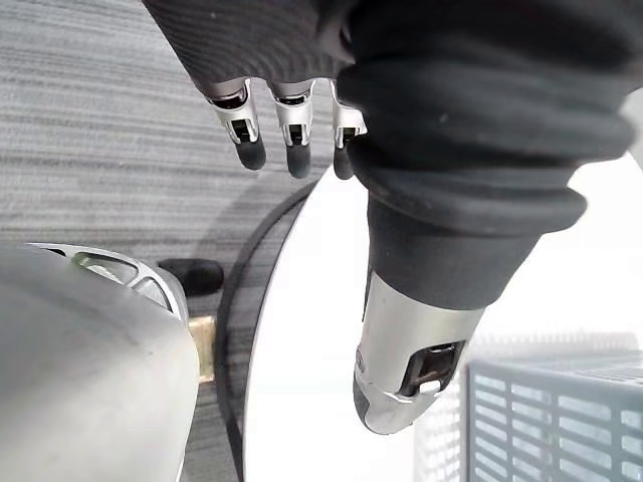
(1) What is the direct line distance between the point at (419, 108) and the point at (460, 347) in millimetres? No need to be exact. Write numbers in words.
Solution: Sixty millimetres.
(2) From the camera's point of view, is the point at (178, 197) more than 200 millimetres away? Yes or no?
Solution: Yes.
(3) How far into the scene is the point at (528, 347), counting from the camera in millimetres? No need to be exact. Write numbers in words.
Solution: Three hundred twenty-nine millimetres.
